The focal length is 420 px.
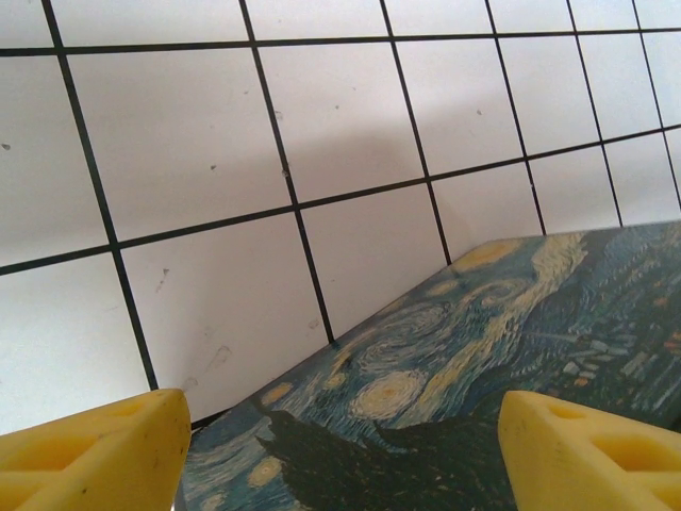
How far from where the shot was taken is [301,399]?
187 mm

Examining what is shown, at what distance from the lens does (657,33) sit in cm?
42.6

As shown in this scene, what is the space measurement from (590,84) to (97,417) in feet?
1.456

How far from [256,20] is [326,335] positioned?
193 millimetres

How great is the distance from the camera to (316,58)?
0.265 meters

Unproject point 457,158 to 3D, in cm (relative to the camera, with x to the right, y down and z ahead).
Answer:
(8.6, -7.3, 30.6)

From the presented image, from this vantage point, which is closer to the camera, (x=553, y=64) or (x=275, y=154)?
(x=275, y=154)

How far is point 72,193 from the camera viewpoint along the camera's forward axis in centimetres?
20.4

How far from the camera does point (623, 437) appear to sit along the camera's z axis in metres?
0.070

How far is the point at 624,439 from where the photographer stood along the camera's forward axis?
70mm

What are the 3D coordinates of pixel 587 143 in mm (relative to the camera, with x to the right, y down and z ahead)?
(220, -101, 368)

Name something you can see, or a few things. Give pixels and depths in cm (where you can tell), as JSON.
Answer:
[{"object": "bench", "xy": [213, 128], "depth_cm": 23.5}, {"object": "painted lid", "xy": [479, 373]}]

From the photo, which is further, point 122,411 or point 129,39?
point 129,39

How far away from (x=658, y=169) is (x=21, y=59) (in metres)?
0.511

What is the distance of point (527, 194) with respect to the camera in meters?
0.332

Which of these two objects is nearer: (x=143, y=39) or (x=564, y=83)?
(x=143, y=39)

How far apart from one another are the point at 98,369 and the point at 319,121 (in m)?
0.184

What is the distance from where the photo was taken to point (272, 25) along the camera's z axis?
0.834 feet
